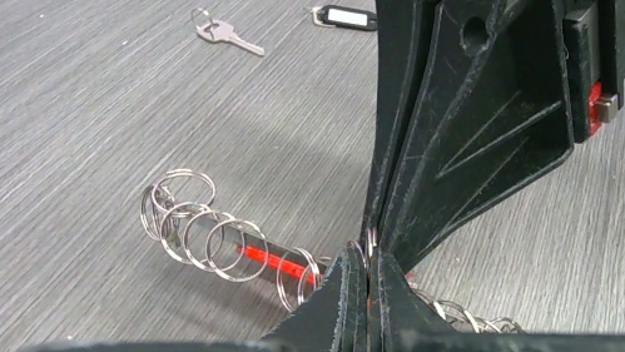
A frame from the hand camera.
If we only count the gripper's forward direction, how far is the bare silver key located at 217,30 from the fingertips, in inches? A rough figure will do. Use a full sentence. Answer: The forward offset of the bare silver key located at 217,30 from the gripper's fingertips along the approach axis is 9in.
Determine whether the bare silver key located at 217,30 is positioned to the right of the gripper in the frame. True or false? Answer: False.
